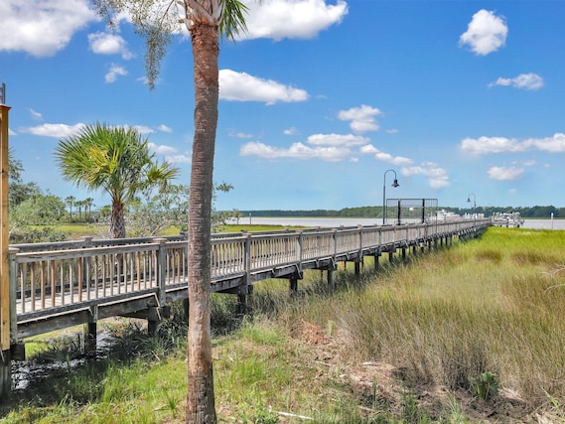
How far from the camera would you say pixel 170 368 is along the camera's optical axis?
24.0 ft

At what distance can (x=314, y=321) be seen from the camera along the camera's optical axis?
34.0ft

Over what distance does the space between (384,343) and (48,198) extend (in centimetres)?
1612

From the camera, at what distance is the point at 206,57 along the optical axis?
5.04 m

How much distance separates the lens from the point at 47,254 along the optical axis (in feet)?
21.8

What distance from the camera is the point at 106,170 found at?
1217cm

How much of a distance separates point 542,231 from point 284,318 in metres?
48.6

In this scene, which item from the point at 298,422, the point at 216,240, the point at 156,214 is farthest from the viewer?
the point at 156,214

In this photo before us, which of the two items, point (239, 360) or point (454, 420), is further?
point (239, 360)

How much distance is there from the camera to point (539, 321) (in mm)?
9135

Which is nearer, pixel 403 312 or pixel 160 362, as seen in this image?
pixel 160 362

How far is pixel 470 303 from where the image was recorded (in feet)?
37.5

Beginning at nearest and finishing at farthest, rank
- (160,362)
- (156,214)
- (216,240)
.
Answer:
(160,362) < (216,240) < (156,214)

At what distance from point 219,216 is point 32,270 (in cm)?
1427

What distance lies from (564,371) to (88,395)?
7.10m

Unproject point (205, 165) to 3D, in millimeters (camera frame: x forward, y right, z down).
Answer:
(4997, -858, -517)

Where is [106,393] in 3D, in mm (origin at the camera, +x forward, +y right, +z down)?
(6279, -2444, 2528)

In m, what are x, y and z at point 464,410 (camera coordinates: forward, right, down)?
(6.40, 2.59, 2.83)

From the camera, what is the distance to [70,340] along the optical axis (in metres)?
9.85

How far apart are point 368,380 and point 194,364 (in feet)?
11.3

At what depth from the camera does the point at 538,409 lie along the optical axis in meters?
6.29

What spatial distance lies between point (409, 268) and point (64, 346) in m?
14.0
